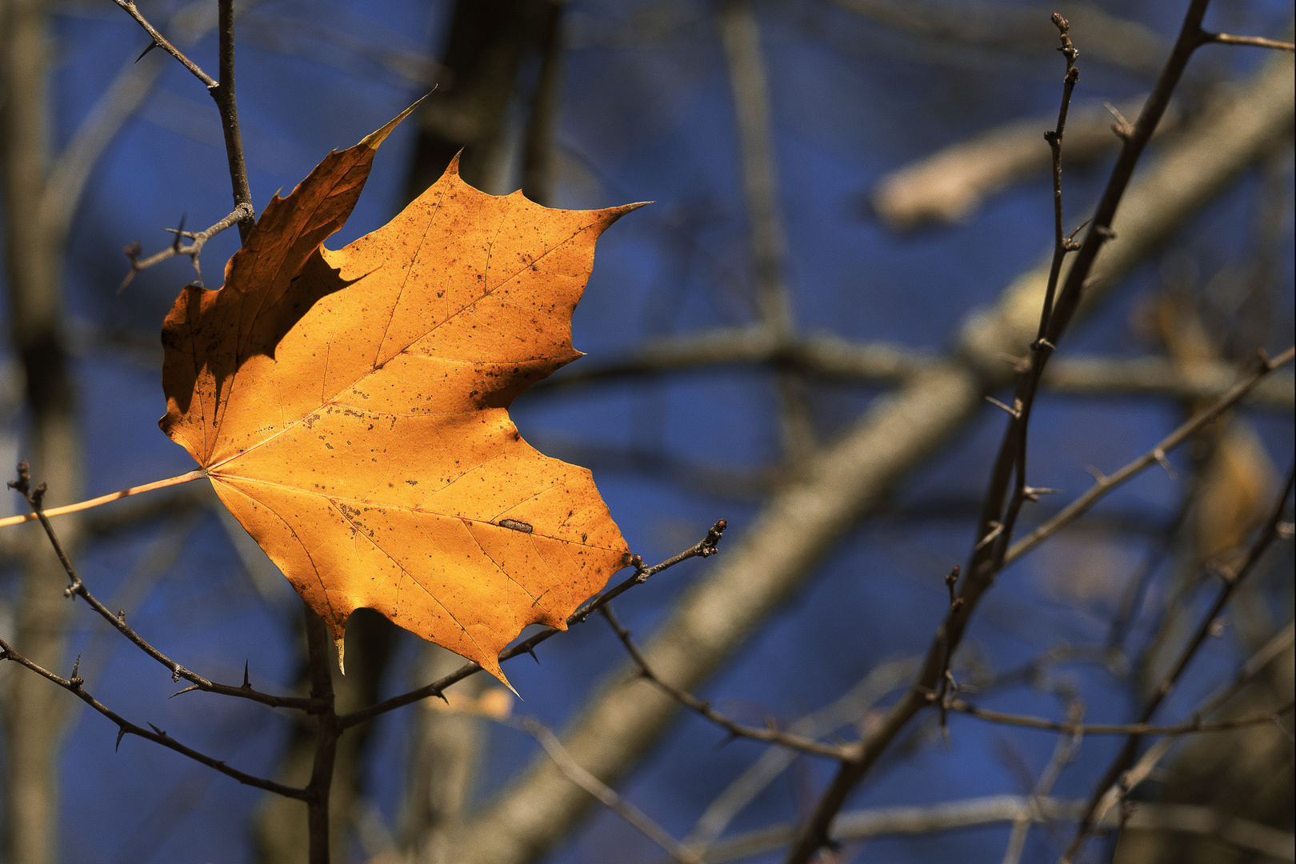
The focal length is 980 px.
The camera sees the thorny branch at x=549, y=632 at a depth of 209mm.
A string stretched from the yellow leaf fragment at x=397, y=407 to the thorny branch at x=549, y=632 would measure 60mm.
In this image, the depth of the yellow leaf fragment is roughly 219mm.
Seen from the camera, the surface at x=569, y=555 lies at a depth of 207mm.
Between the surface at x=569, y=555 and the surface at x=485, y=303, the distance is 59mm.
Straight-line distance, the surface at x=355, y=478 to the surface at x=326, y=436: 12mm.
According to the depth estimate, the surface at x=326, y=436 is 218mm from the camera.
